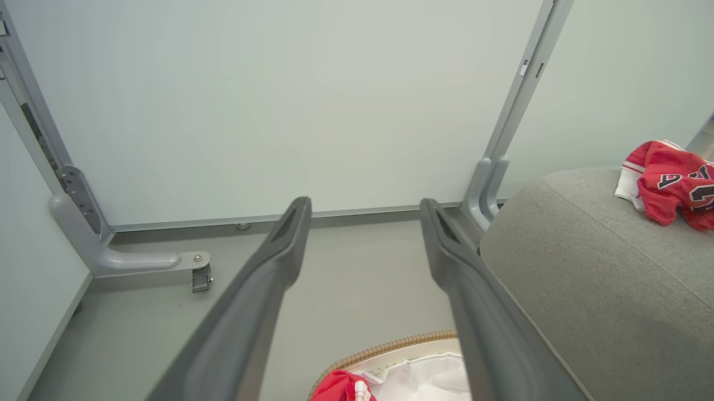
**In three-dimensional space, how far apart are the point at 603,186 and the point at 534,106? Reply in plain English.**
The point at 603,186 and the point at 534,106 are 34.4 cm apart.

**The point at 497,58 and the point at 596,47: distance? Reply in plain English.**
The actual distance between the point at 497,58 and the point at 596,47 is close to 29.5 cm.

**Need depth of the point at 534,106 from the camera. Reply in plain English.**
Looking through the camera, the point at 534,106 is about 72.1 cm away.

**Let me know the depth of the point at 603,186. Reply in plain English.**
The z-distance from the camera to the point at 603,186 is 46.3 cm.

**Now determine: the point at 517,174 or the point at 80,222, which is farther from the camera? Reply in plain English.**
As for the point at 517,174 and the point at 80,222, the farther away is the point at 517,174.

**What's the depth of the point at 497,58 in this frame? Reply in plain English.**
The distance from the camera to the point at 497,58 comes out to 61.7 cm.

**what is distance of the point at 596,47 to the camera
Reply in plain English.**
In this image, the depth of the point at 596,47 is roughly 66.3 cm.

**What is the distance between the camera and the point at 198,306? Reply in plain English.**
The point at 198,306 appears at a camera distance of 55.6 cm.

